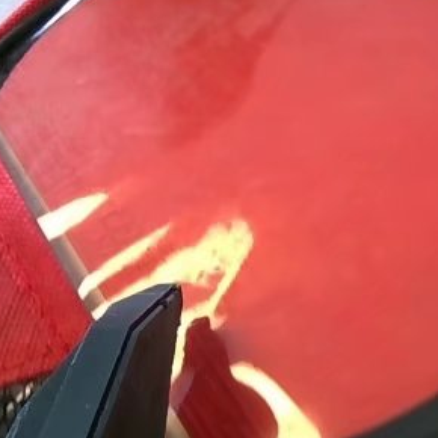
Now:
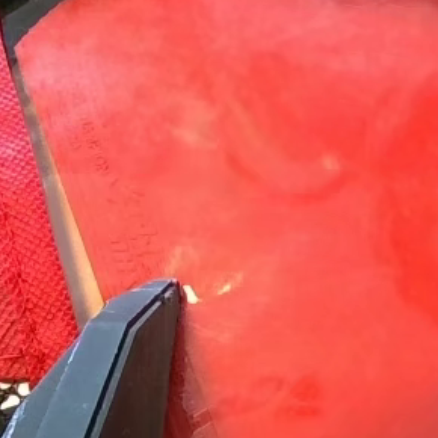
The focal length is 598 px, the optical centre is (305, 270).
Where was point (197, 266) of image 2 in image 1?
[214, 219]
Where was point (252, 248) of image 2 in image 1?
[263, 198]
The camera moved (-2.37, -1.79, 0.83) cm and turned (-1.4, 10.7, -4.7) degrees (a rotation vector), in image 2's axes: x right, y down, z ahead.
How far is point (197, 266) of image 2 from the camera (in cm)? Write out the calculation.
Match in image 1: (214, 219)
Lens distortion: small
Corrected for the turn = (214, 219) rotated by (1.4, -10.7, 4.7) degrees = (100, 189)
Disparity in x = 100 - 197 = -97 px
Pixels from centre = 100 - 305 = -205 px
Depth = (focal length * move right - pixels from centre * move ahead) / disparity = (598 * (-2.37) - (-205) * 0.83) / (-97) = (-1417.26 - (-170.15)) / (-97) = -1247.11 / (-97) = 12.9 cm
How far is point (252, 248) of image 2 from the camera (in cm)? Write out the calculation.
Match in image 1: (263, 198)
Lens distortion: small
Corrected for the turn = (263, 198) rotated by (1.4, -10.7, 4.7) degrees = (155, 173)
Disparity in x = 155 - 252 = -97 px
Pixels from centre = 155 - 305 = -150 px
Depth = (focal length * move right - pixels from centre * move ahead) / disparity = (598 * (-2.37) - (-150) * 0.83) / (-97) = (-1417.26 - (-124.5)) / (-97) = -1292.76 / (-97) = 13.3 cm
